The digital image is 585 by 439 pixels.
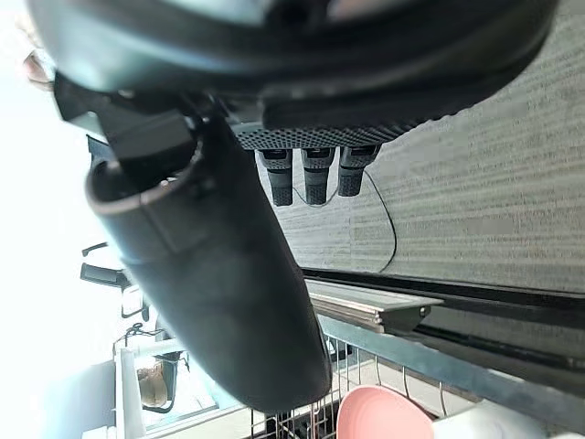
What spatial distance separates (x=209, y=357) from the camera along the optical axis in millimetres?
66

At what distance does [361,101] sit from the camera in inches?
2.09

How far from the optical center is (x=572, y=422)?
0.276ft

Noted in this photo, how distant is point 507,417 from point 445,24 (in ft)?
0.61

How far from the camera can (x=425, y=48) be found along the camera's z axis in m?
0.04

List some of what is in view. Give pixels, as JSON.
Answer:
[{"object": "plate", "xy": [379, 416]}]

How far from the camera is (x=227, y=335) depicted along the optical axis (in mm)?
64

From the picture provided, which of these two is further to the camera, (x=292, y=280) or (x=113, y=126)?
(x=292, y=280)

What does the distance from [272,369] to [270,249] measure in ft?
0.11

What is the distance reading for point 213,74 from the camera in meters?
0.04

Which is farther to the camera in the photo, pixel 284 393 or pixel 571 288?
pixel 571 288

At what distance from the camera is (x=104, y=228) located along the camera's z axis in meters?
0.05

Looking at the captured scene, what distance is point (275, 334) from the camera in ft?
0.23

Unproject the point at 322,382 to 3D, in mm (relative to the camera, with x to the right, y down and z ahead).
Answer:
(8, 48, 84)

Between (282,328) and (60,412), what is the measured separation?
1256 millimetres

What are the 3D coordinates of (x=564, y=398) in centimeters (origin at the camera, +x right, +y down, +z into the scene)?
(8.8, 5.7, 8.8)

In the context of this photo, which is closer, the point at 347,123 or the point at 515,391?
the point at 347,123

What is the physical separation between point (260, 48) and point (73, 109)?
3.4 cm
